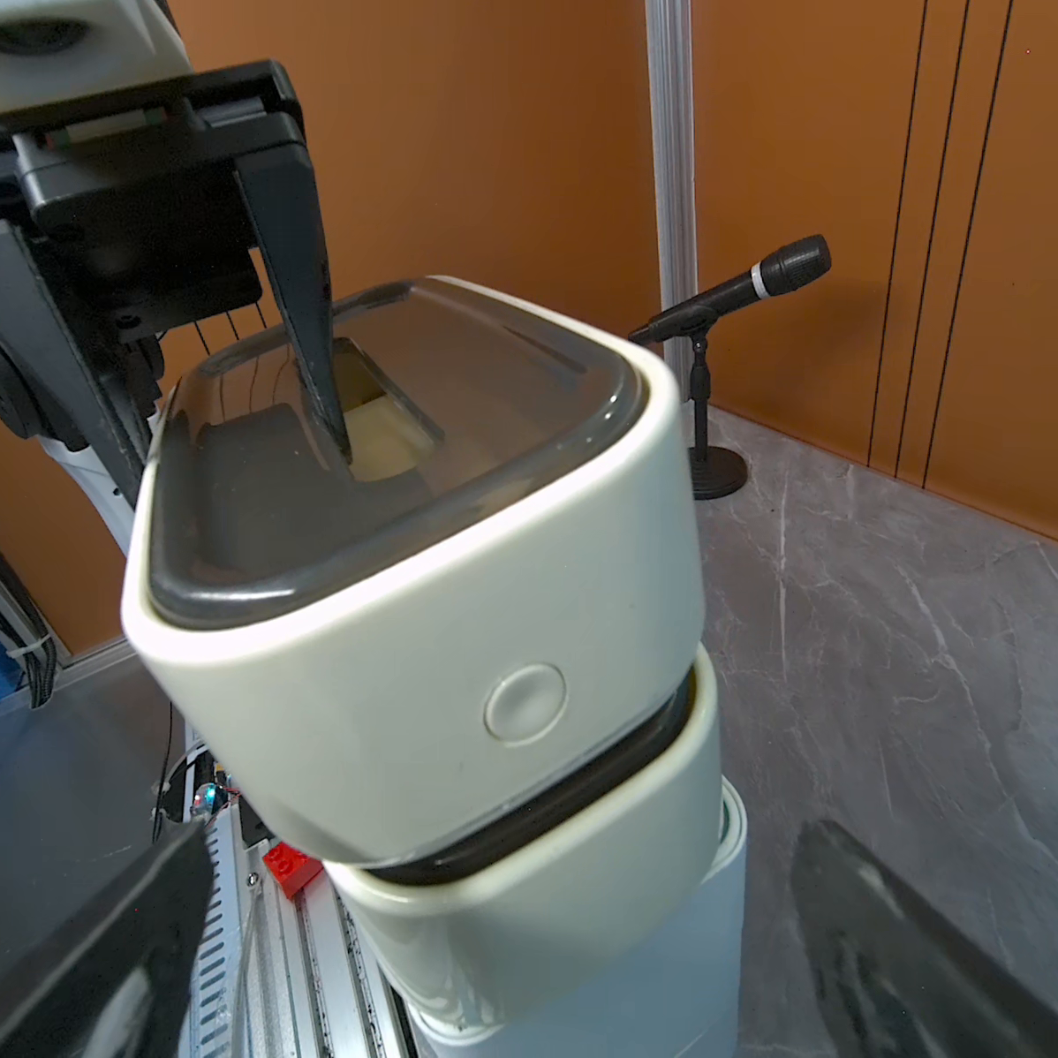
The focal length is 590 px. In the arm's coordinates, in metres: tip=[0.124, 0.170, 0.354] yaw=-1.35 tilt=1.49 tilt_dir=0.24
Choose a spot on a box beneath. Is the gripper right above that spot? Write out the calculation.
Box beneath: at (537, 906)
Where the gripper would land: below the image
Offset right in the image ≈ -0.003 m
Offset up in the image ≈ 0.022 m
Image right, in the arm's axes = (cos(yaw), sin(yaw)) = (cos(-1.35), sin(-1.35)) = (0.219, -0.976)
Image up, in the arm's axes = (-sin(yaw), cos(yaw)) = (0.976, 0.219)
Move = offset right × image right + offset up × image up = -0.003 × (0.219, -0.976) + 0.022 × (0.976, 0.219) = (0.021, 0.008) m
Target = tip + move = (0.124, 0.170) + (0.021, 0.008) = (0.145, 0.178) m
Length of the move = √(0.021² + 0.008²) = 0.022 m
Lined up (within 0.02 m)? 0.022 ≥ 0.02, so no
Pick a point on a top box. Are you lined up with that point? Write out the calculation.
Top box: at (407, 657)
Where the gripper would land: below the image
Offset right in the image ≈ -0.012 m
Offset up in the image ≈ 0.017 m
Image right, in the arm's axes = (cos(yaw), sin(yaw)) = (cos(-1.35), sin(-1.35)) = (0.219, -0.976)
Image up, in the arm's axes = (-sin(yaw), cos(yaw)) = (0.976, 0.219)
Move = offset right × image right + offset up × image up = -0.012 × (0.219, -0.976) + 0.017 × (0.976, 0.219) = (0.014, 0.015) m
Target = tip + move = (0.124, 0.170) + (0.014, 0.015) = (0.138, 0.185) m
Length of the move = √(0.014² + 0.015²) = 0.021 m
Lined up (within 0.02 m)? 0.021 ≥ 0.02, so no
